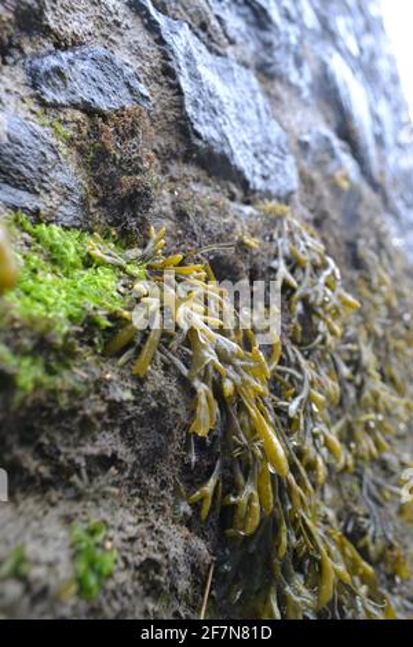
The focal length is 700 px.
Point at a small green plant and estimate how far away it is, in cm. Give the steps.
Location: (91, 559)
Opposite edges: (91, 522), (92, 599)
Apparent size = sqrt((92 - 91)^2 + (599 - 522)^2) = 77 px
Physical size ≈ 4.2 cm
Depth = focal length * physical size / apparent size = 700 * 4.2 / 77 = 38.2 cm
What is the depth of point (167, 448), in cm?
46.4
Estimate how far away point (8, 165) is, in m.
0.46
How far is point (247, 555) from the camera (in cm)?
50.7
